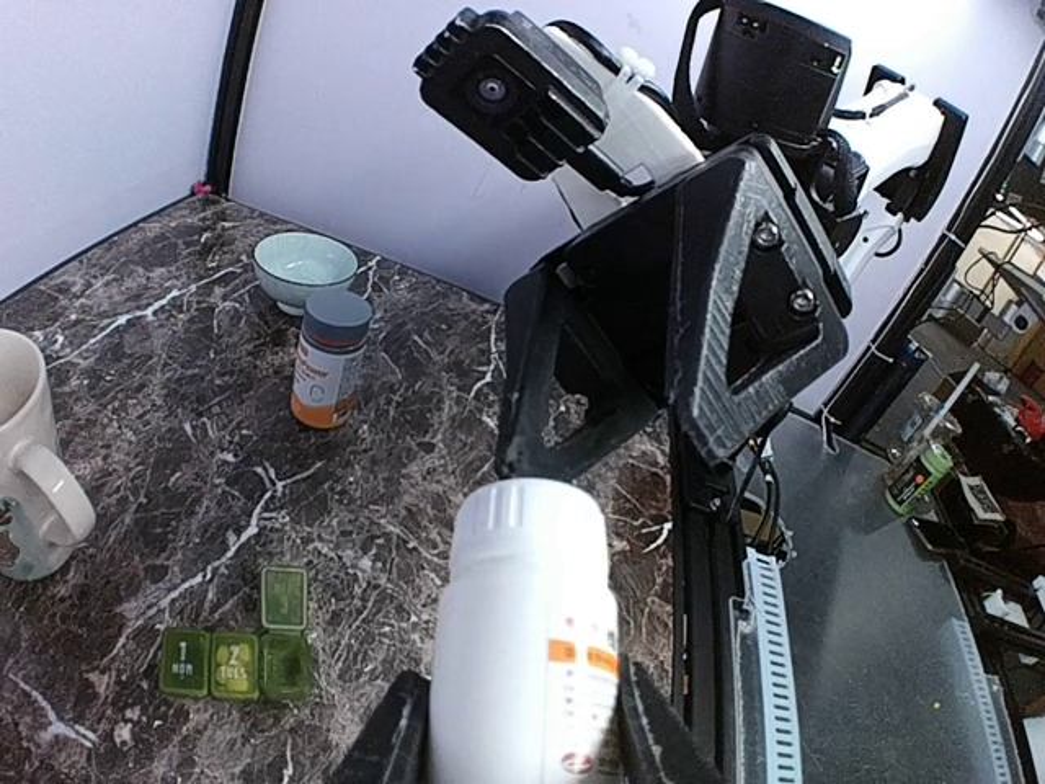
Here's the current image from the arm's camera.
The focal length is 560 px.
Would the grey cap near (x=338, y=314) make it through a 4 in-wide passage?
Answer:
Yep
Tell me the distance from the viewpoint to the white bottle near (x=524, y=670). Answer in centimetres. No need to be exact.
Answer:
The white bottle near (x=524, y=670) sits about 7 cm away.
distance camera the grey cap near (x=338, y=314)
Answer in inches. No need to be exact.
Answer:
Maybe 16 in.
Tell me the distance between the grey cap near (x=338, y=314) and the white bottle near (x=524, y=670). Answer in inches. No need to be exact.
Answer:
approx 14 in
